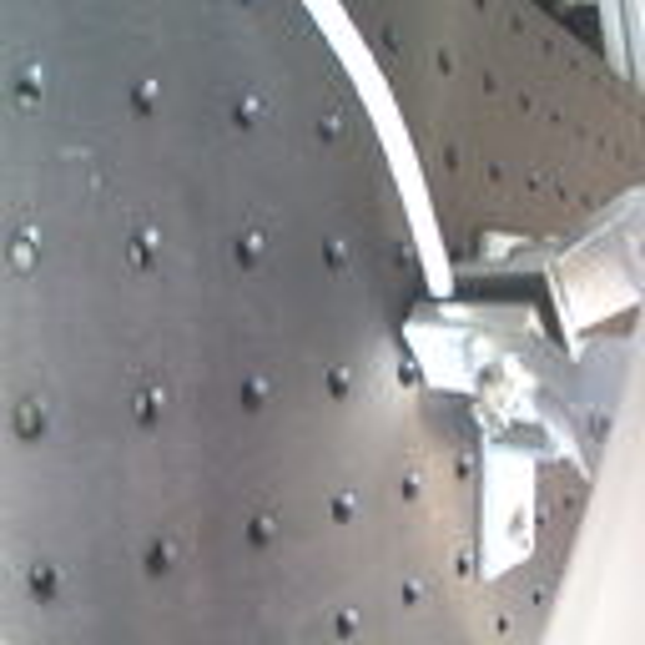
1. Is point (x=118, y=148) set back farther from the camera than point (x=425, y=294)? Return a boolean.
false
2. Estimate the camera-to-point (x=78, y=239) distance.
0.096 m
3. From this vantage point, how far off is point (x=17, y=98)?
0.089 m
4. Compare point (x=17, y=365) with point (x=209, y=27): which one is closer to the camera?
point (x=17, y=365)
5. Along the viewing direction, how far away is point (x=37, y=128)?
0.091 m
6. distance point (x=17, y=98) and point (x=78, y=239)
0.024 m
